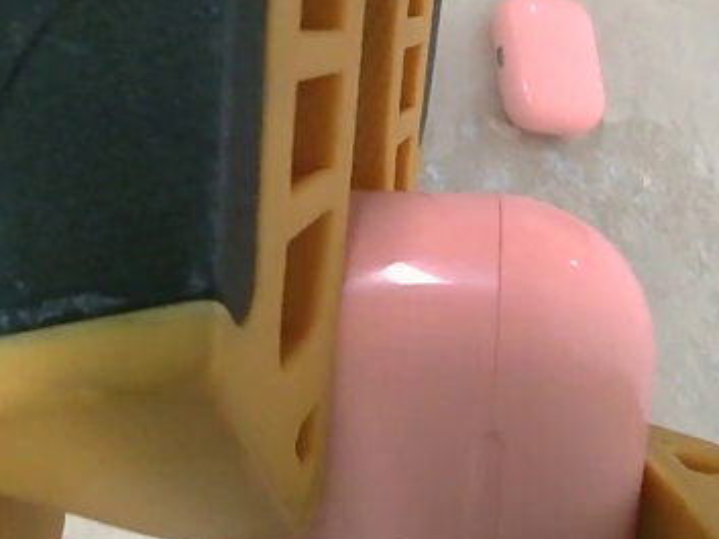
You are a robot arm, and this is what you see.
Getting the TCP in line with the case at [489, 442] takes 1.4 cm to the right and 2.1 cm up.
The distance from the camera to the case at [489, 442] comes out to 6.9 cm.
